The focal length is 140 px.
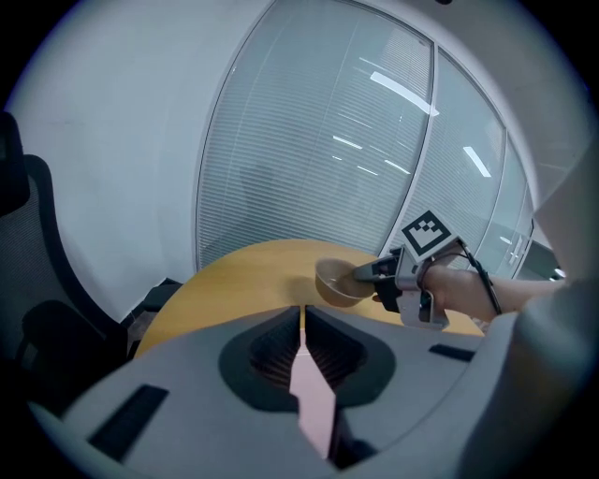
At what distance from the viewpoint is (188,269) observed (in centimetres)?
74.0

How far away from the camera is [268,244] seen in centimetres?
45.7

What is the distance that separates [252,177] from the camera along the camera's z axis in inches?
24.00

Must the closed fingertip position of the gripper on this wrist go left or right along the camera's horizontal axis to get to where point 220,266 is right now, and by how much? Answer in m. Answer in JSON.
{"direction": "left", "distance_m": 0.187}

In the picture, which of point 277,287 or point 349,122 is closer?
point 277,287

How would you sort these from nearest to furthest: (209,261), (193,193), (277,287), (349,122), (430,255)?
(430,255) < (277,287) < (349,122) < (193,193) < (209,261)

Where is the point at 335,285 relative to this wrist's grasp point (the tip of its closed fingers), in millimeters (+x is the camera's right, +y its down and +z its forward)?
(63, 46, 159)

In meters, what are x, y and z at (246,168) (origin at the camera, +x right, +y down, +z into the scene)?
(-0.249, -0.315, 0.595)

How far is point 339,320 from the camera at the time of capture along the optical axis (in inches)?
2.98

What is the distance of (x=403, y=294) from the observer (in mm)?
170

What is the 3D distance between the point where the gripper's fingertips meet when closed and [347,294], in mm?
177

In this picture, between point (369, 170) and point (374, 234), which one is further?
point (374, 234)

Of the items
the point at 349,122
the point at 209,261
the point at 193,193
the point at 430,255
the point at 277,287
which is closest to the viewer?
the point at 430,255

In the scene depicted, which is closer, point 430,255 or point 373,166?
point 430,255

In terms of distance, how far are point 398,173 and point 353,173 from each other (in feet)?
0.824

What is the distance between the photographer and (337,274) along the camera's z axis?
278 mm

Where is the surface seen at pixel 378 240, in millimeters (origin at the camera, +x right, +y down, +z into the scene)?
(438, 26, 726)

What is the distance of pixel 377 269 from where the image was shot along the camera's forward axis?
0.728 ft

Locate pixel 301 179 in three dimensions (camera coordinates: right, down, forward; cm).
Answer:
(0.8, -26.2, 61.5)

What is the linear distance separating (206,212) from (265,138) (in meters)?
0.481

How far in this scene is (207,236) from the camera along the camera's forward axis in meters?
0.713

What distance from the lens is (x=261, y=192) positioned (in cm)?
63.5

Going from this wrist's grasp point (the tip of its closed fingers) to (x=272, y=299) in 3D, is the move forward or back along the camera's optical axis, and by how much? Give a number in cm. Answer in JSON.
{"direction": "forward", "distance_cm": 13.9}

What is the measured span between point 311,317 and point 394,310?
0.193 m

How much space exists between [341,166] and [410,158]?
0.394m

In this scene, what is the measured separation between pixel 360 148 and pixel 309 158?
0.818ft

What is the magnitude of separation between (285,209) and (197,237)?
21.19 inches
